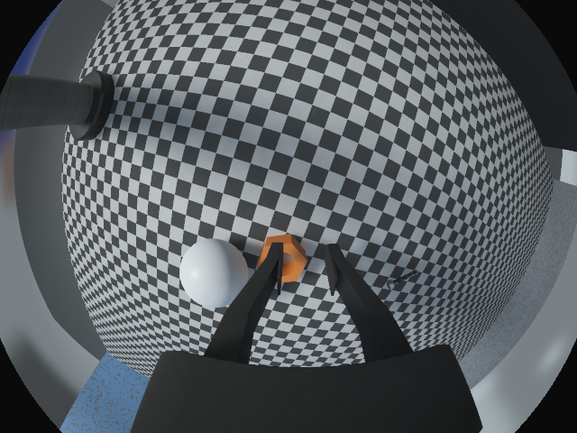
<question>Distance of the nut at (290,248) relative to the ball at (213,272)? Use a full sentence.</question>
<answer>Measured point to point, the ball at (213,272) and the nut at (290,248) are 0.065 meters apart.</answer>
<question>Which sits closer to the camera, the nut at (290,248) or the bolt at (398,280), in this frame? Use a full sentence.</question>
<answer>Comparing the nut at (290,248) and the bolt at (398,280), the smaller distance from the camera belongs to the nut.</answer>
<question>Need the closer of the ball at (213,272) and the point at (329,174) to the camera. Use a full sentence.</question>
<answer>Between the point at (329,174) and the ball at (213,272), the nearer to the camera turns out to be the ball at (213,272).</answer>
<question>Depth estimate for the point at (201,57), please. Use a full sentence.</question>
<answer>Measured from the camera, the point at (201,57) is 0.126 meters away.</answer>
<question>Can you see whether the point at (206,128) or the point at (206,218) is farther from the camera? Use a full sentence.</question>
<answer>Depth comparison of the point at (206,128) and the point at (206,218): the farther is the point at (206,218).</answer>
<question>Need the farther of the point at (389,240) and the point at (376,140) from the camera. Use a full sentence.</question>
<answer>Seen from the camera, of the point at (389,240) and the point at (376,140) the further one is the point at (389,240).</answer>
<question>What distance separates the point at (338,10) from the camera? Use a full sentence.</question>
<answer>From the viewpoint of this photo, the point at (338,10) is 0.110 meters away.</answer>
